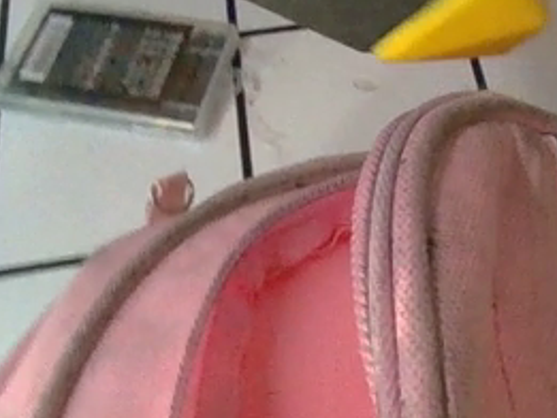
Q1. How far is the surface at column 472, row 22 from me, looking through this camera (m)? Reply in plain English.
A1. Seen from the camera, the surface at column 472, row 22 lies at a depth of 0.16 meters.

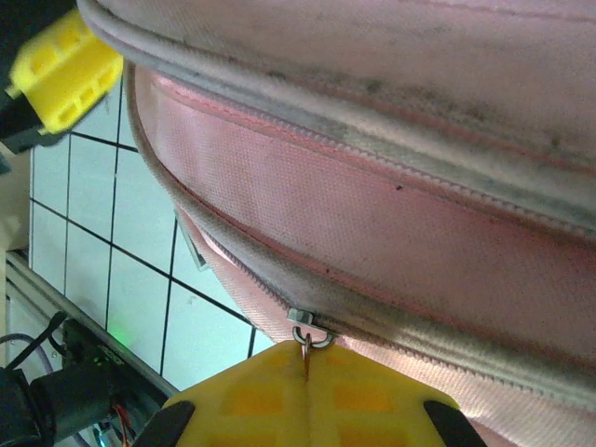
Q2. How far is the surface at column 126, row 383 from me, looking through this camera (m)? Reply in plain English.
A2. Seen from the camera, the surface at column 126, row 383 lies at a depth of 0.36 meters.

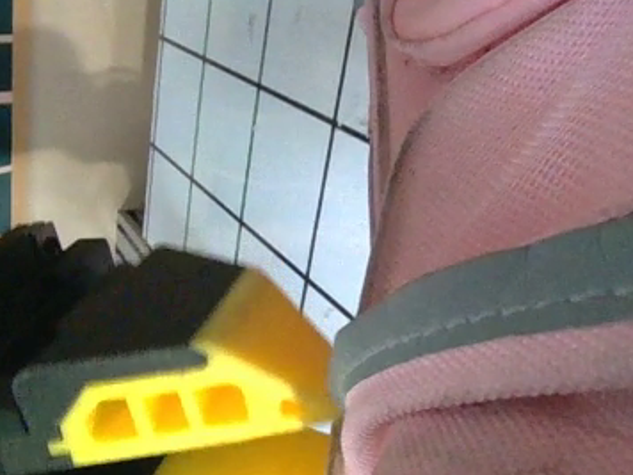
Q3. How far is the surface at column 127, row 324 from me, looking through this camera (m)? Reply in plain English.
A3. Seen from the camera, the surface at column 127, row 324 lies at a depth of 0.15 meters.

